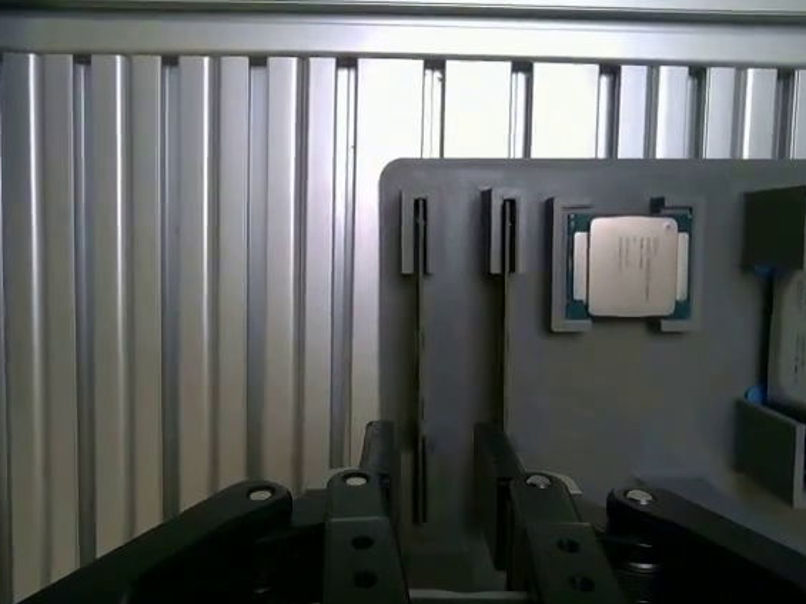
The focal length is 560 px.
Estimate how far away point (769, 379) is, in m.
0.244
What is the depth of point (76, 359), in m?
0.259
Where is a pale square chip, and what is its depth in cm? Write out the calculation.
Position in the image: (632, 277)
Edges: (632, 216), (632, 316)
Size in the image = 316 - 216 = 100 px
True size ≈ 4.2 cm
Distance = focal length × true size / size in the image = 560 × 4.2 / 100 = 23.5 cm
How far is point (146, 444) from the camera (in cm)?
26.0
